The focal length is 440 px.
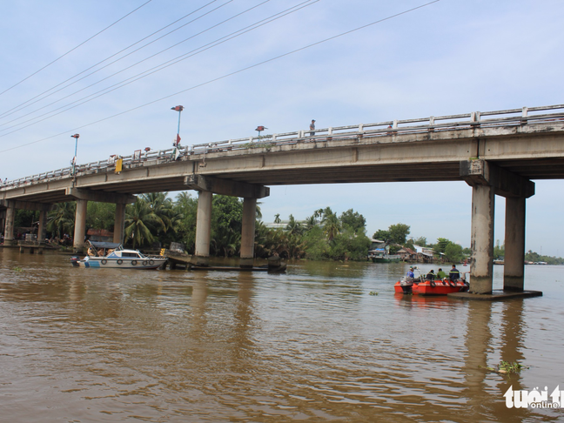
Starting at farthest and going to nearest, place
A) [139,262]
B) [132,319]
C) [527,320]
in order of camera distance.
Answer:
[139,262], [527,320], [132,319]

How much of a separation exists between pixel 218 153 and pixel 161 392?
3148 cm

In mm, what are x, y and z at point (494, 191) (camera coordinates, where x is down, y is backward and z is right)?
(-1211, -26310, 12570)

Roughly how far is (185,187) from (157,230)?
2740 cm

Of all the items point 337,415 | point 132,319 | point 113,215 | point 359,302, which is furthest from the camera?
point 113,215

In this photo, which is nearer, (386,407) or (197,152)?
(386,407)

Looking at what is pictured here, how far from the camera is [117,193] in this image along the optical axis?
5719 cm

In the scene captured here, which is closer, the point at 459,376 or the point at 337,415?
the point at 337,415

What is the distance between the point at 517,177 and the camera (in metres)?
28.8

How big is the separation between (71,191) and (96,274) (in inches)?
1232

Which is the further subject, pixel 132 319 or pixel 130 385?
pixel 132 319

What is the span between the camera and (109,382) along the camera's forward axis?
7.21 meters

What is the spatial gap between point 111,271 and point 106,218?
157 ft

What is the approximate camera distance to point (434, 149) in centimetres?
2637

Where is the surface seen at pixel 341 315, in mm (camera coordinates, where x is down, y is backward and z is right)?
(3734, -15959, 2139)

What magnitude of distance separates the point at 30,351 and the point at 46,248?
6672 centimetres

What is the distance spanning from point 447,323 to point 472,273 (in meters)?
10.8

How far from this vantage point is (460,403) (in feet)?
23.1

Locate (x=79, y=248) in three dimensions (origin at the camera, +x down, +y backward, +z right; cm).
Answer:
(458, -5482, -2506)

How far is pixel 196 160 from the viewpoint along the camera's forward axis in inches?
1553

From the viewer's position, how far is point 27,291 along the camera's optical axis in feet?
59.9

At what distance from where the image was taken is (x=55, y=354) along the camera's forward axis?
8.70 m

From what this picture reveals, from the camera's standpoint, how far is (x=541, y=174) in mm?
28538
